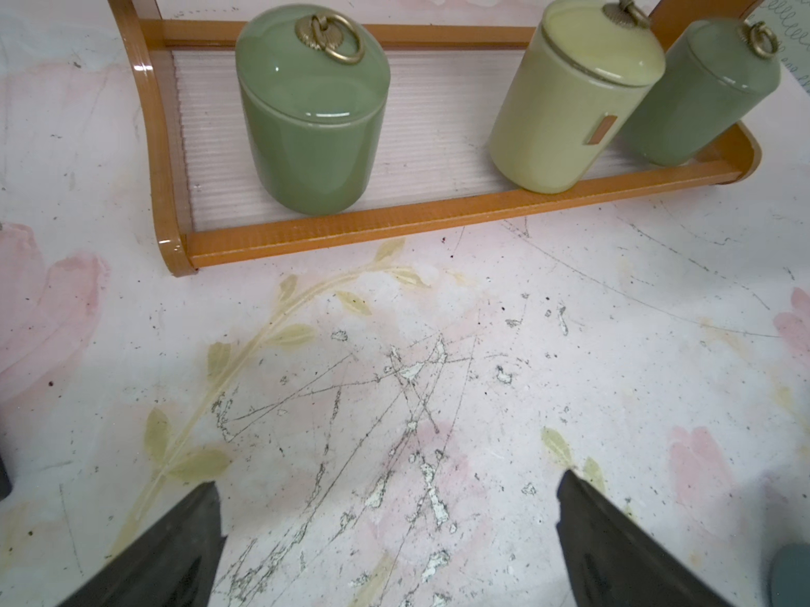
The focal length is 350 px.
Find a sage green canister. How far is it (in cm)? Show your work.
Pixel: (310, 59)
Opposite edges: (245, 119), (386, 97)
Apparent size = √((386 - 245)² + (119 - 97)²) = 143 px
Actual size ≈ 6.9 cm
Distance from the camera = focal length · actual size / apparent size = 350 · 6.9 / 143 = 16.9 cm
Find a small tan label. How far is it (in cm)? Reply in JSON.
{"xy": [609, 120], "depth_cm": 21.2}
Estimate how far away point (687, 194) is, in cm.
34.0
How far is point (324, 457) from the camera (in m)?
0.196
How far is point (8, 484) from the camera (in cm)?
16.3
